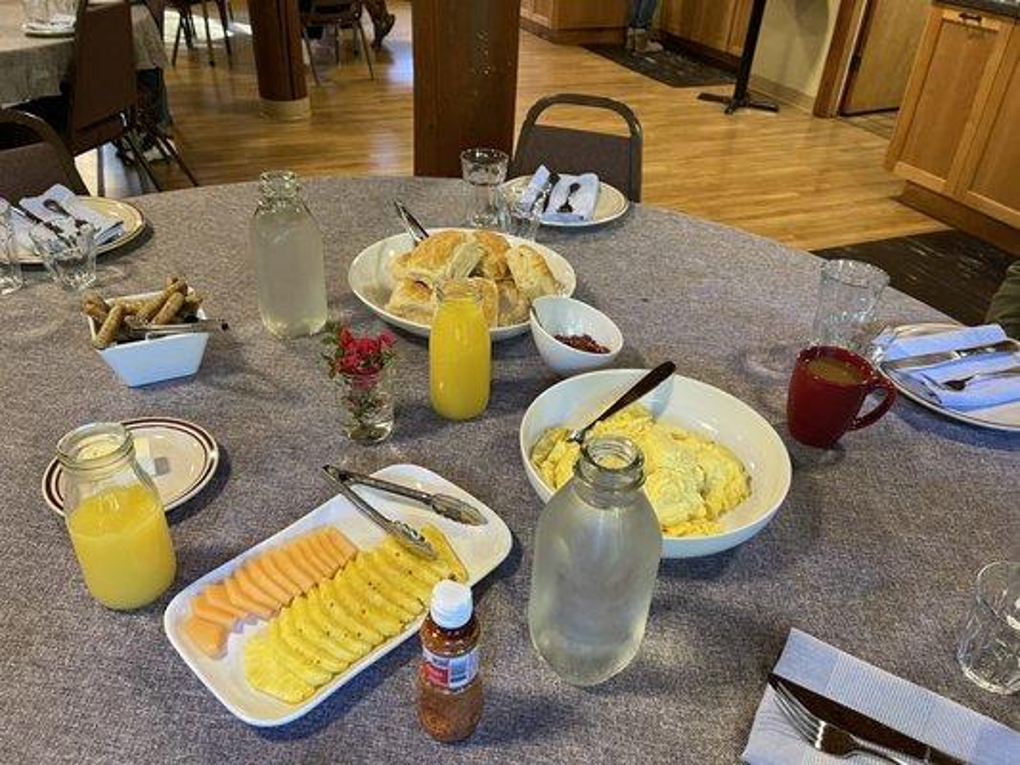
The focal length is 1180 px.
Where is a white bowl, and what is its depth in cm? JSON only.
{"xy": [687, 415], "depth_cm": 126.3}
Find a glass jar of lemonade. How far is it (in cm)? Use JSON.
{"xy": [115, 517], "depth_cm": 100.0}
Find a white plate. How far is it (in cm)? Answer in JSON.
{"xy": [362, 534], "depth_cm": 108.9}
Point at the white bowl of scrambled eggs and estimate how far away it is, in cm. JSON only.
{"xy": [678, 450], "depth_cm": 115.2}
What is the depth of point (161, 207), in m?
1.676
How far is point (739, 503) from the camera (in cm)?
114.5
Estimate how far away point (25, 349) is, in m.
1.335
